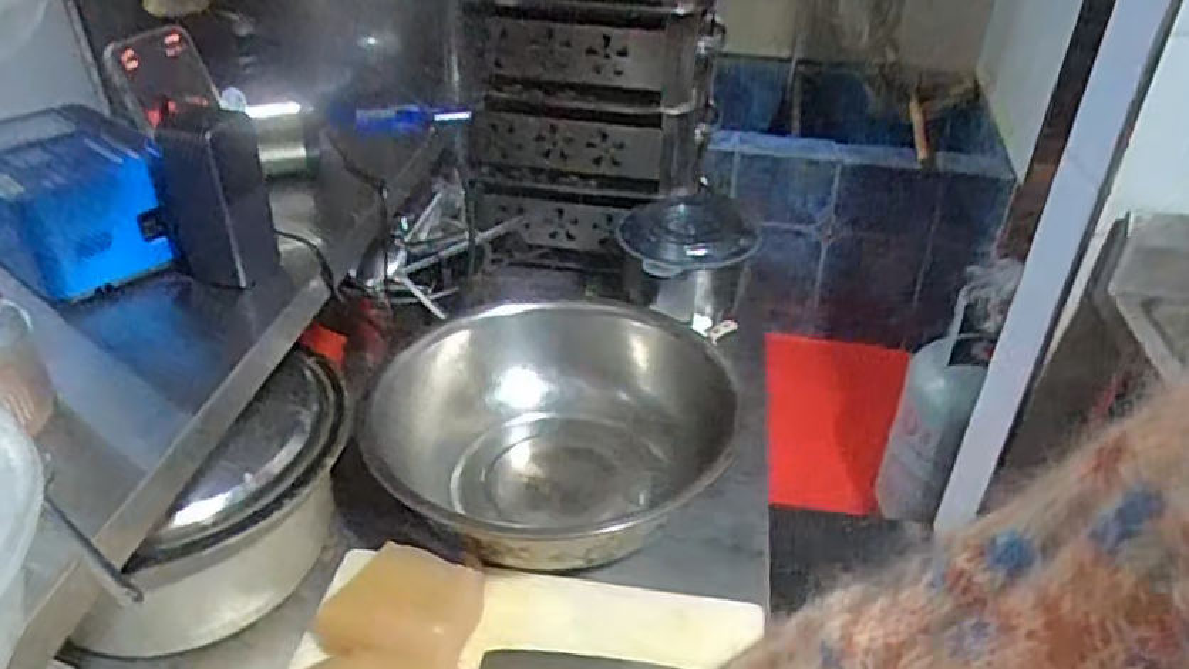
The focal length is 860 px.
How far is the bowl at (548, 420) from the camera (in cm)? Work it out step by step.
Opposite edges: (357, 436), (735, 436)
True size: about 39.5 cm
Size in the image = 735 - 357 = 378 px
Distance from the camera = focal length * true size / size in the image = 860 * 39.5 / 378 = 89.9 cm
